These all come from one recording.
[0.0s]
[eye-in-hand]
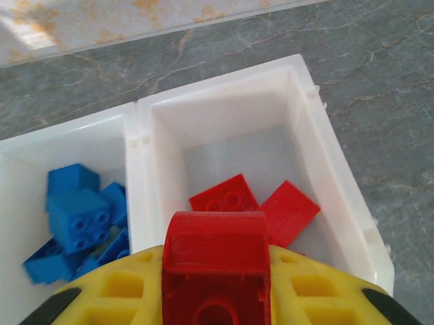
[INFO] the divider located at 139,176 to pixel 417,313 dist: 0.21 m
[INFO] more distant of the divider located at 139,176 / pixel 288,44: pixel 288,44
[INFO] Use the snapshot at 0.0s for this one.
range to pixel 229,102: 0.20 m
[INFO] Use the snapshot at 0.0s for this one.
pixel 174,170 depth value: 0.21 m
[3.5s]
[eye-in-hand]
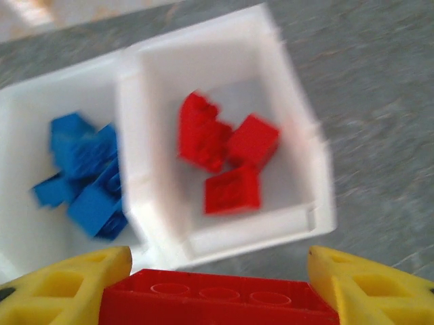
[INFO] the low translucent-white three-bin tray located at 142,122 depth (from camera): 0.19 m
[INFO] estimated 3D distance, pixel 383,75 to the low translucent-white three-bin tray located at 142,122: 0.23 m
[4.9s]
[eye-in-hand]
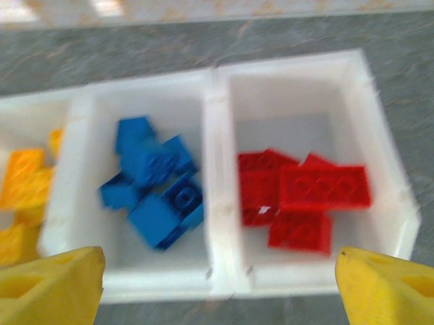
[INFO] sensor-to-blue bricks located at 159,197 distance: 0.24 m
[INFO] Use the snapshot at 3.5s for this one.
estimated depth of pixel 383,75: 0.26 m
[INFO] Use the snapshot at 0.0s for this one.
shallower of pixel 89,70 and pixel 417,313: pixel 417,313
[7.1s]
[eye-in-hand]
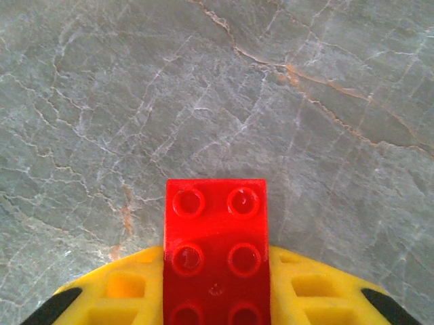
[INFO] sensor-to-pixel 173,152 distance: 0.11 m
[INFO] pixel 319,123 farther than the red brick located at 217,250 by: 0.04 m
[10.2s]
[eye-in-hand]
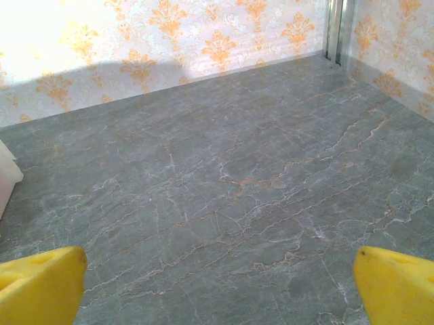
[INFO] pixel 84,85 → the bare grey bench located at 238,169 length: 0.34 m
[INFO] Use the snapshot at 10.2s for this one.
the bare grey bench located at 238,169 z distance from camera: 0.26 m
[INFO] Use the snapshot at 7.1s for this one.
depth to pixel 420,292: 0.10 m
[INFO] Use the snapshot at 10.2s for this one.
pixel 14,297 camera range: 0.06 m
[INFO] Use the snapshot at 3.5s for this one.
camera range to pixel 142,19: 0.36 m
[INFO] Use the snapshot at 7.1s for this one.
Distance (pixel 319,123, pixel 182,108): 0.06 m
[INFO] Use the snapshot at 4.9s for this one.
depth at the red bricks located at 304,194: 0.19 m
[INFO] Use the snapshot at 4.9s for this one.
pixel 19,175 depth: 0.26 m
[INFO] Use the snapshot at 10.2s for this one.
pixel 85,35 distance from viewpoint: 0.41 m
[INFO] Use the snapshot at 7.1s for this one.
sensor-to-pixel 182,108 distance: 0.11 m
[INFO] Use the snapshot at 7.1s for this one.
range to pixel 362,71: 0.11 m
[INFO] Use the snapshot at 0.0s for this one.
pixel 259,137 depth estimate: 0.24 m
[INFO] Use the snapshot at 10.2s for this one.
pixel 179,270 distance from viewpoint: 0.19 m
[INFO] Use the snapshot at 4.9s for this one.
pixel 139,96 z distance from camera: 0.24 m
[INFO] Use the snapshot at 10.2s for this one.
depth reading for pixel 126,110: 0.41 m
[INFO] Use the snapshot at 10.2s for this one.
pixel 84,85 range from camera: 0.45 m
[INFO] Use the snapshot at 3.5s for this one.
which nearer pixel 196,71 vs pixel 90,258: pixel 90,258
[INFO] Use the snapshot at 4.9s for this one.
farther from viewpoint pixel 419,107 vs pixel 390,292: pixel 419,107
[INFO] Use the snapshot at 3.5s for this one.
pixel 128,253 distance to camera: 0.09 m
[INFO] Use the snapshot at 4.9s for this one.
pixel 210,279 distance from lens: 0.19 m
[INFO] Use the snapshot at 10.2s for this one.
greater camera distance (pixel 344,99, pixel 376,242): pixel 344,99
